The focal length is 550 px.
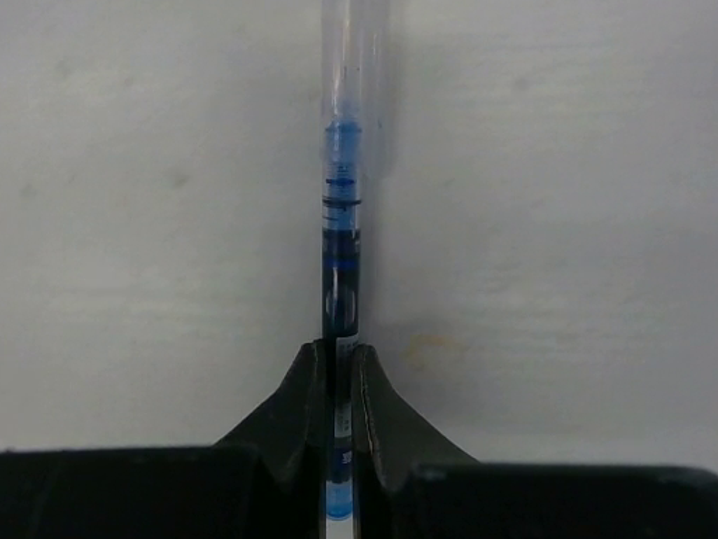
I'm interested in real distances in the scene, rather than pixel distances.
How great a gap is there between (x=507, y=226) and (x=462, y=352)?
1.48 inches

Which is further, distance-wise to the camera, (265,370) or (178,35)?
(265,370)

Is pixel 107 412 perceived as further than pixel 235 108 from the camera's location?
Yes

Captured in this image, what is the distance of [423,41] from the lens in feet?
0.437

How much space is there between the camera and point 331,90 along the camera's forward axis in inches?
5.36

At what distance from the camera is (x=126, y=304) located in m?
0.157

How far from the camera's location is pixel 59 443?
0.566ft

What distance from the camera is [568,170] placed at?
5.52 inches

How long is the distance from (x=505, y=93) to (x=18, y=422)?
0.574 ft

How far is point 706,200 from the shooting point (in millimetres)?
141

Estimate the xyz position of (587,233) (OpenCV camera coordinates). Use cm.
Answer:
(5.9, -1.0, 14.5)

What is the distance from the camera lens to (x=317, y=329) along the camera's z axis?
15.6 centimetres

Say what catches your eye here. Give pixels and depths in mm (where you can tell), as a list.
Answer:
- blue pen (339, 242): 141 mm
- clear cap (356, 46)

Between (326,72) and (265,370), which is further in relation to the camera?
(265,370)

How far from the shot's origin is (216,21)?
0.441 feet

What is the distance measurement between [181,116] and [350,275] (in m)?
0.060

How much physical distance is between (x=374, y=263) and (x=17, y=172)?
0.102 m

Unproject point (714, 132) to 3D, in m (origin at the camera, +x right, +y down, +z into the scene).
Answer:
(0.087, -0.034, 0.136)
